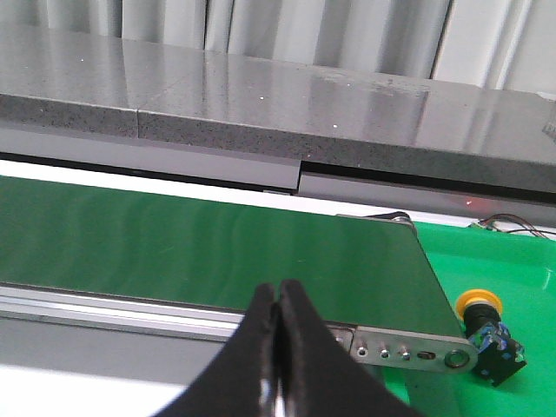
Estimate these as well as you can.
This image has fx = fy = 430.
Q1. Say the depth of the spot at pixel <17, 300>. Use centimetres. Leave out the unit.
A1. 27.9

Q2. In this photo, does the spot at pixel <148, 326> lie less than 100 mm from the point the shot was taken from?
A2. No.

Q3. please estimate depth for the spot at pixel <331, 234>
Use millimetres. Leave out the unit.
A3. 383

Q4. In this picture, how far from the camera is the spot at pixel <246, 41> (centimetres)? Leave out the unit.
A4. 109.9

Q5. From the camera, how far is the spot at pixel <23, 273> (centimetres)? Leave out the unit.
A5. 28.7

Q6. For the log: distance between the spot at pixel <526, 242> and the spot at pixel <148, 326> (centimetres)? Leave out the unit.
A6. 43.1

